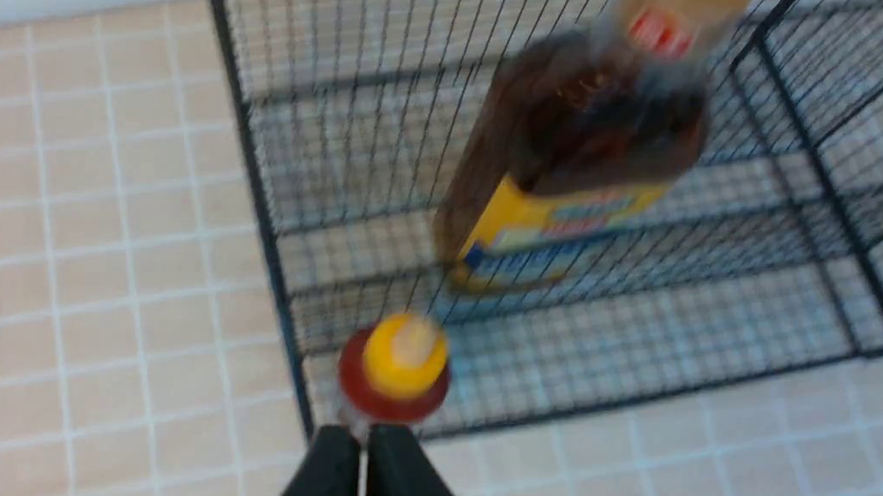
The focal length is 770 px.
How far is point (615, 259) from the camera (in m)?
0.51
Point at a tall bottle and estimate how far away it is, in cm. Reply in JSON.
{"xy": [587, 139], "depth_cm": 29.3}
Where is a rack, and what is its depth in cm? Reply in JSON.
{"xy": [732, 293], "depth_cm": 50.2}
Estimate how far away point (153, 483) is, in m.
0.45
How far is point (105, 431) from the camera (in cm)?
46.1
